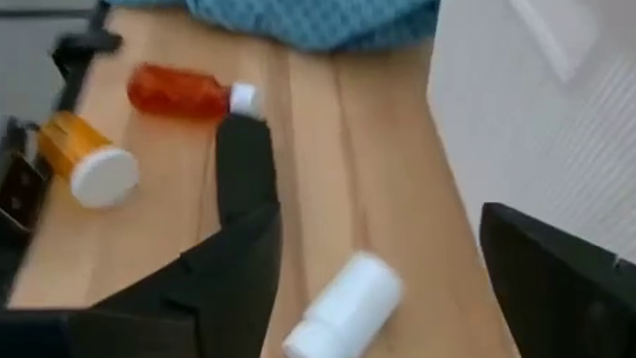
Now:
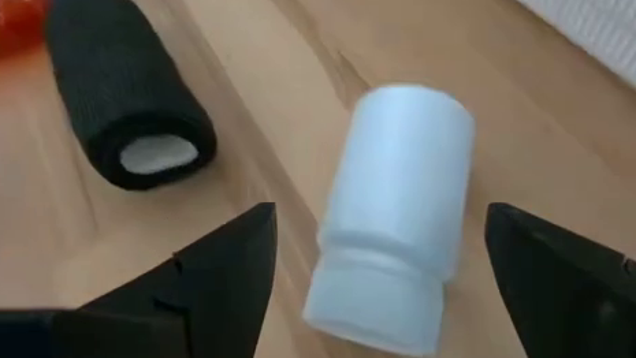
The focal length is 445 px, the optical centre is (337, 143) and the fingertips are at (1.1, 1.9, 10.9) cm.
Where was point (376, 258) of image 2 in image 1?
[327, 335]
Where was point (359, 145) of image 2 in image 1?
[343, 279]
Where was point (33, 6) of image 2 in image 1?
[216, 102]
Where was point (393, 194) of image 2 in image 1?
[347, 310]
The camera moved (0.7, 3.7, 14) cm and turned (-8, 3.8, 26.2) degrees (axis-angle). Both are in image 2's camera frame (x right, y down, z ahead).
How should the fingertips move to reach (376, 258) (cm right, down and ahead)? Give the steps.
Match in image 1: (327, 335)
Lens distortion: small
With the camera's turn undone = (327, 335) rotated by (8, -3.8, -26.2) degrees = (368, 259)
Shift in x = 368 - 376 = -8 px, too small to triangulate
Depth ≈ 11.0 cm
Right of the camera = (x - centre x) × depth / focal length = (376 - 337) × 11.0 / 445 = 1.0 cm
Down from the camera = (y - centre y) × depth / focal length = (258 - 143) × 11.0 / 445 = 2.8 cm
From the fingertips = (right, down, depth) - fingertips = (1.0, 2.8, 11.0) - (1.1, 1.9, 10.9) = (-0.1, 0.9, 0.1) cm
Would closing now pinch that exact spot? yes
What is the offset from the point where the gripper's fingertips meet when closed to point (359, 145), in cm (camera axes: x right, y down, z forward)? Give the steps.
Match in image 1: (343, 279)
Lens distortion: small
With the camera's turn undone = (343, 279) rotated by (8, -3.8, -26.2) degrees = (359, 206)
Shift in y = 206 - 145 = 61 px
Pixels from centre = 206 - 143 = 63 px
Depth = (focal length × move down - pixels from centre × move ahead) / shift = (445 × 3.7 - 63 × 14) / 61 = (1646.5 - 882) / 61 = 764.5 / 61 = 12.5 cm
Right of the camera = (x - centre x) × depth / focal length = (359 - 337) × 12.5 / 445 = 0.6 cm
Down from the camera = (y - centre y) × depth / focal length = (145 - 143) × 12.5 / 445 = 0.1 cm
From the fingertips = (right, down, depth) - fingertips = (0.6, 0.1, 12.5) - (1.1, 1.9, 10.9) = (-0.5, -1.8, 1.6) cm
Would closing now pinch that exact spot? no
